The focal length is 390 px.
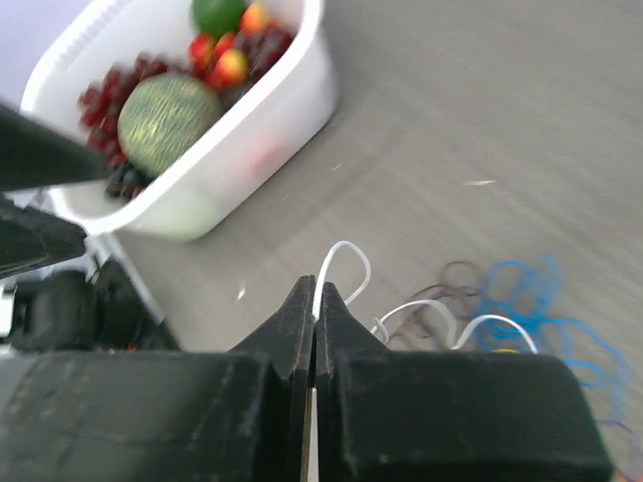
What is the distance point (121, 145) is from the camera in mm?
491

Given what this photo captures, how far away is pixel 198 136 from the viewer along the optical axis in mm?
437

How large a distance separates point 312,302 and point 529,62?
0.429 metres

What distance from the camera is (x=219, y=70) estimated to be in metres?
0.470

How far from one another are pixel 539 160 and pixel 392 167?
0.483 feet

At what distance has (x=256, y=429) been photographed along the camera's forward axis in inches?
1.48

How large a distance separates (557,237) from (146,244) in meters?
0.491

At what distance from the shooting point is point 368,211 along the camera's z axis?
43.8cm

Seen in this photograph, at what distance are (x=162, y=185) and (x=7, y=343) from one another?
208 millimetres

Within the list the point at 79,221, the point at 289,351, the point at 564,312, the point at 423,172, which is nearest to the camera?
the point at 289,351

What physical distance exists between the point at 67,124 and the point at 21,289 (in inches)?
8.84

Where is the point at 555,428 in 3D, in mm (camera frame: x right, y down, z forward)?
(18, 15, 31)

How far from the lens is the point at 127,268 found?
0.535m

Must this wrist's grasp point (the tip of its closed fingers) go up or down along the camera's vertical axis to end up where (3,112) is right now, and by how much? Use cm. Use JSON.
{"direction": "up", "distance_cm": 7.7}

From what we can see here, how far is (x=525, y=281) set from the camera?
0.366 metres

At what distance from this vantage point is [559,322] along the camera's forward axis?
1.143 feet

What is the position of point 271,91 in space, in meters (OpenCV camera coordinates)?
(-0.044, -0.129, 0.339)

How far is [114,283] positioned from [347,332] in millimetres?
520

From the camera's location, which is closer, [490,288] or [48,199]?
[490,288]

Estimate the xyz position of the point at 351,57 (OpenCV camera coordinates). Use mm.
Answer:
(36, -232, 497)

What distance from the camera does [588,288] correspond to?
347mm

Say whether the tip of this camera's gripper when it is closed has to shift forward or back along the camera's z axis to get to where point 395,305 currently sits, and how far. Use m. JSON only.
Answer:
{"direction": "forward", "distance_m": 0.253}

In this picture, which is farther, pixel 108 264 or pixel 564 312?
pixel 108 264

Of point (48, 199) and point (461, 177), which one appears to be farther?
point (48, 199)

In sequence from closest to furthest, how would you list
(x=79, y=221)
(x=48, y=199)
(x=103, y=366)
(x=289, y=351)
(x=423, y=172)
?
1. (x=103, y=366)
2. (x=289, y=351)
3. (x=79, y=221)
4. (x=423, y=172)
5. (x=48, y=199)

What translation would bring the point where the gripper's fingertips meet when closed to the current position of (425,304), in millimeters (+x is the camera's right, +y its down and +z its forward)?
(105, 46, 243)

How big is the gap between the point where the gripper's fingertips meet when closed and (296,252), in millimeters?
306
